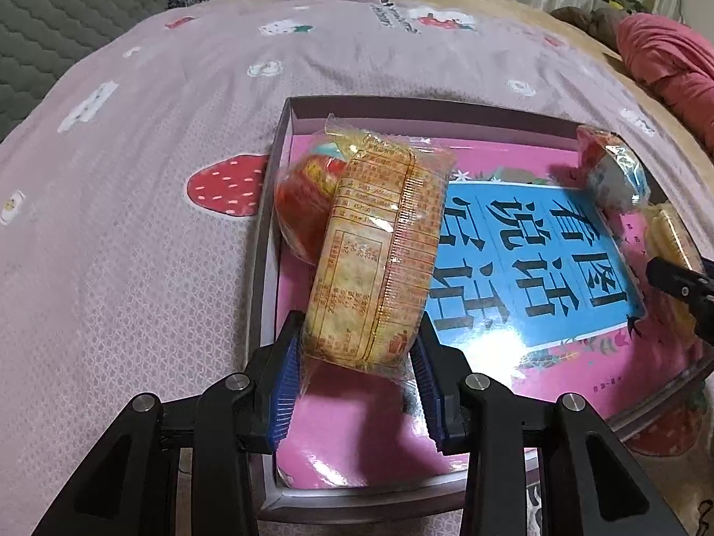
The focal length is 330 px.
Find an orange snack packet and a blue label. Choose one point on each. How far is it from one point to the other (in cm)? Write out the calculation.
Orange snack packet: pixel (377, 265), depth ≈ 10.6 cm
Blue label: pixel (535, 265), depth ≈ 16.6 cm
Offset across the image ≈ 9.4 cm
Depth offset = 16.6 - 10.6 = 6.0 cm
Total distance = √(offset across the image² + depth offset²) = √(9.4² + 6.0²) = 11.2 cm
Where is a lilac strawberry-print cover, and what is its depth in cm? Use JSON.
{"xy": [104, 244], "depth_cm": 14.6}
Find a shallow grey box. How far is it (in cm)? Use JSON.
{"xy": [261, 244], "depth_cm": 13.7}
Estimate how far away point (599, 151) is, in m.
0.180
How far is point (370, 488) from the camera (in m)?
0.095
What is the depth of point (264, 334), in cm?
11.9
